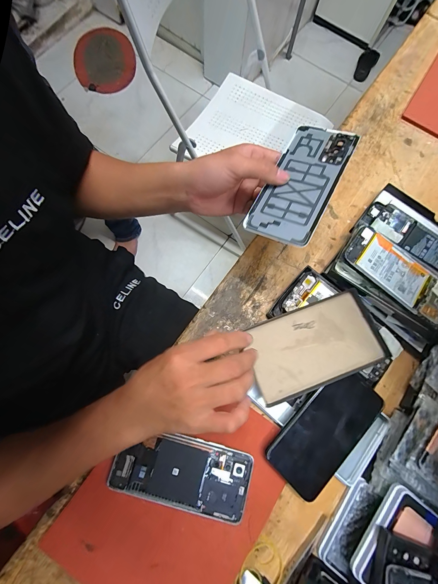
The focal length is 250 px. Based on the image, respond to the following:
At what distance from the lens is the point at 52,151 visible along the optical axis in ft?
1.216

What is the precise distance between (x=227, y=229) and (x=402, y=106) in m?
0.761

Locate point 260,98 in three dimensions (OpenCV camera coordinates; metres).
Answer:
(0.135, -0.634, 0.818)

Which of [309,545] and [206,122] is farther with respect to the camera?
[206,122]

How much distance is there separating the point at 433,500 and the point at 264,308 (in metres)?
0.268

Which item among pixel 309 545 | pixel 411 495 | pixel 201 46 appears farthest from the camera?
pixel 201 46

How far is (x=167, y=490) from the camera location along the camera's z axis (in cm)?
29.2

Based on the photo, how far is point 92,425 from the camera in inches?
10.14

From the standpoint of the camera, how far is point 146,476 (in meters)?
0.294

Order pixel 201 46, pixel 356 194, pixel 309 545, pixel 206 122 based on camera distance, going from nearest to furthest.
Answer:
pixel 309 545 < pixel 356 194 < pixel 206 122 < pixel 201 46

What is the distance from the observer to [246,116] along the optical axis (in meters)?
0.822

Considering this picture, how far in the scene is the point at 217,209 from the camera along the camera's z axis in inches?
12.79

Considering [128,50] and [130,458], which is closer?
[130,458]

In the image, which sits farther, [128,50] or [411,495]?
[128,50]

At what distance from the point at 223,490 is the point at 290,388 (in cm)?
14.2

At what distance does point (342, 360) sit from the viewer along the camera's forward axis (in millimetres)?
324

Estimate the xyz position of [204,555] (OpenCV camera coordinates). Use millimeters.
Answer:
(-16, 298, 284)

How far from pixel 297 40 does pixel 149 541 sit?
200.8 centimetres

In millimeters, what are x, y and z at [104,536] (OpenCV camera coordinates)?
(-131, 278, 285)

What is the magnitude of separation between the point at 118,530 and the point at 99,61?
1.769 meters

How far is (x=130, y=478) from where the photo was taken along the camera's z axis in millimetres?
291

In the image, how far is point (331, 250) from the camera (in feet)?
1.295
